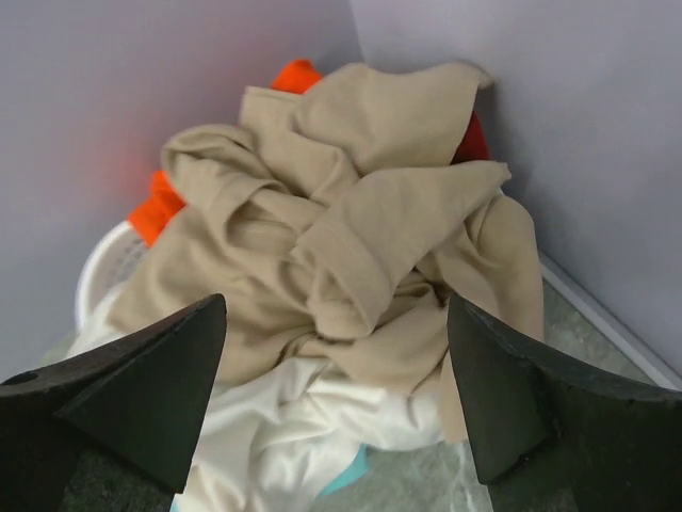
Q: Given the gripper's current pointing direction, how far ahead of the fingertips is the white perforated basket @ (114, 256) in cm? Tell me briefly.
A: Around 15 cm to go.
